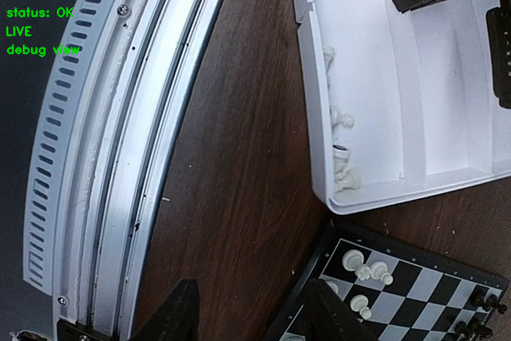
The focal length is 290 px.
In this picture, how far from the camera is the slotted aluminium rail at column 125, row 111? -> around 20.8 centimetres
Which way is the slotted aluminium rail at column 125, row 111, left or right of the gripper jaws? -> left
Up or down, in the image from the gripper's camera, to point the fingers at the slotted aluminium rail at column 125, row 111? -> up
